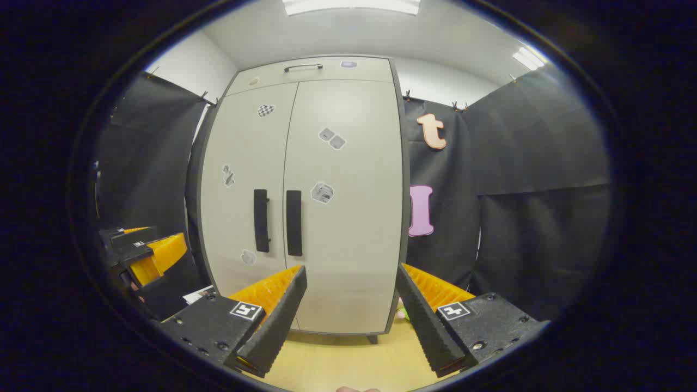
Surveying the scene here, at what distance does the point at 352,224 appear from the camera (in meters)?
0.358

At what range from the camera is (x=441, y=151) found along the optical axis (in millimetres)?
940

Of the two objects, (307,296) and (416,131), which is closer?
(307,296)

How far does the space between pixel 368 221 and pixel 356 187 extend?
0.083 meters

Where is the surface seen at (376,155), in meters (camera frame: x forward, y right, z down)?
(0.357, 0.057, -0.106)

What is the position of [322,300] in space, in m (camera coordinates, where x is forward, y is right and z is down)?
(0.362, -0.067, 0.282)

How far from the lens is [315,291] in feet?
1.183

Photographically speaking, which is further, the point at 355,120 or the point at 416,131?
the point at 416,131

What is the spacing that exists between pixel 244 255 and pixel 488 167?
125.7 centimetres

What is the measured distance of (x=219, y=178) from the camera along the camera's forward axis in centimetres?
34.6

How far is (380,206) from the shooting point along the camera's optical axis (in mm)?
358

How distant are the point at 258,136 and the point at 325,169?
195mm

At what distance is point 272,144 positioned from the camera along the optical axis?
13.94 inches

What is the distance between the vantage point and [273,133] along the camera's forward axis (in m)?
0.355

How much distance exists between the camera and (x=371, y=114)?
35.7 cm

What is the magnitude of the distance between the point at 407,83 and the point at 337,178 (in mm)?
1222
